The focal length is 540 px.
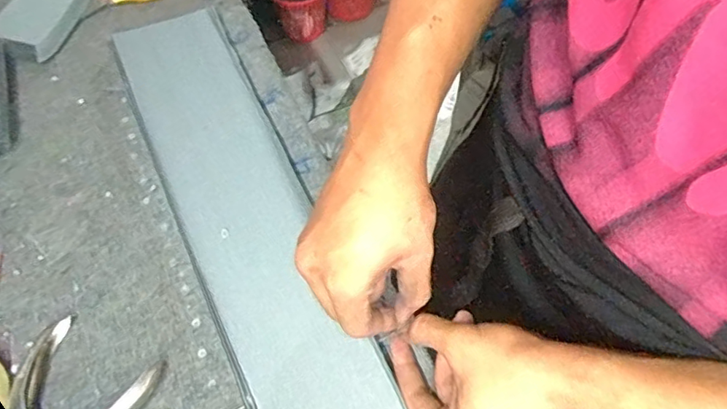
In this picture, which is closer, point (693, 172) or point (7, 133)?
point (693, 172)

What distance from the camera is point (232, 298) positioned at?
0.42 meters

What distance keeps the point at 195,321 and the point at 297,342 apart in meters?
0.09

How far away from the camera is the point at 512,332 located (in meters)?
0.34

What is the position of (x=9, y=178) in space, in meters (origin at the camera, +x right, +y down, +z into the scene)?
(-0.340, -0.025, 0.517)

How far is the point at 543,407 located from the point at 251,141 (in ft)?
1.10

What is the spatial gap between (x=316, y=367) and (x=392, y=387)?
0.184 ft

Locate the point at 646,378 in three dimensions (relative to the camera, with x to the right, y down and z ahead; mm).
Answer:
(153, 94, 296)

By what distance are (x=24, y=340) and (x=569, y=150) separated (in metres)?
0.42

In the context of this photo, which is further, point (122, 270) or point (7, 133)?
point (7, 133)

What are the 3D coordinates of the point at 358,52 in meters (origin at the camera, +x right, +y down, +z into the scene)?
(-0.018, -0.524, 1.880)

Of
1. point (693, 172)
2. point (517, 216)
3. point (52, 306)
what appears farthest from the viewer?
point (52, 306)

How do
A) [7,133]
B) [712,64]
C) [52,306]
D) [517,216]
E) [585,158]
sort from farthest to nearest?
1. [7,133]
2. [52,306]
3. [517,216]
4. [585,158]
5. [712,64]

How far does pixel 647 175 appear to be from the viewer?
249 millimetres

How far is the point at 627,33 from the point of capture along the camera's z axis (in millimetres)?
236

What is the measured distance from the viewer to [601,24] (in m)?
0.25

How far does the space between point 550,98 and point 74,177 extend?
44.1 cm

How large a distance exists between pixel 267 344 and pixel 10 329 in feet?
0.70

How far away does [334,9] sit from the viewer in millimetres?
1887

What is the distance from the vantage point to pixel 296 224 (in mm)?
452

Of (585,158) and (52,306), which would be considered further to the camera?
(52,306)

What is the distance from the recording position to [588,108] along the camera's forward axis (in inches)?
10.05

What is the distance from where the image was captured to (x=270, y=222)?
454mm
